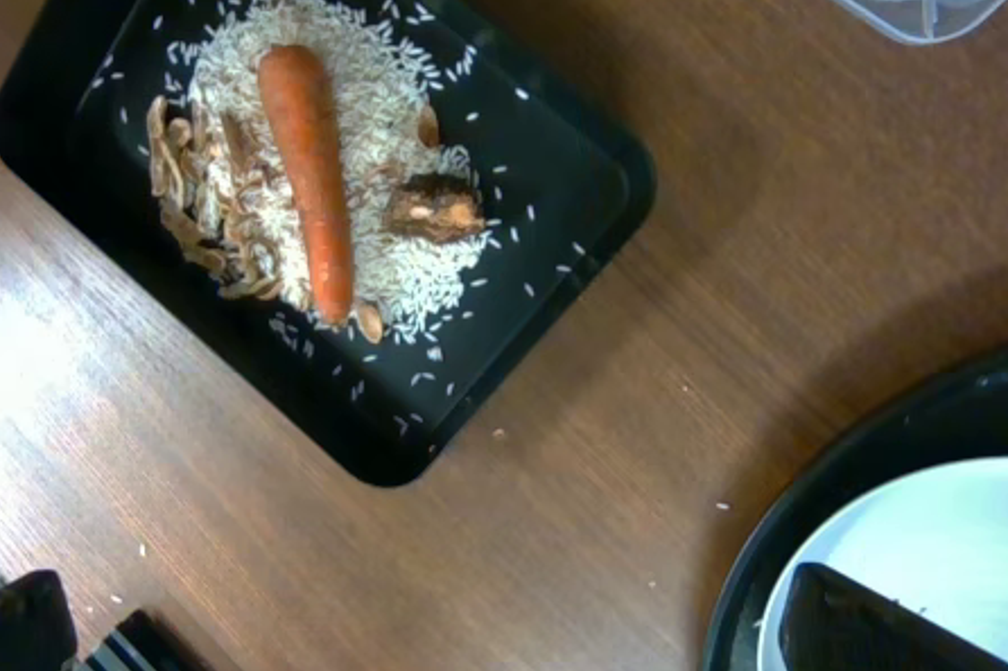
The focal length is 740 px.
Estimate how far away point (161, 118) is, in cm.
36.4
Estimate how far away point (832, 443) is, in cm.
30.8
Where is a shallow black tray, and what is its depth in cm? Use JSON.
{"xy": [93, 71], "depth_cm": 37.2}
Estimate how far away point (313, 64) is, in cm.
32.2
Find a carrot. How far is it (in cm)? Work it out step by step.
Location: (292, 82)
Edge pixels: (284, 46), (350, 307)
Apparent size = √((350 - 284)² + (307 - 46)²) = 269 px
Physical size ≈ 11.8 cm
Depth = focal length × physical size / apparent size = 740 × 11.8 / 269 = 32.5 cm
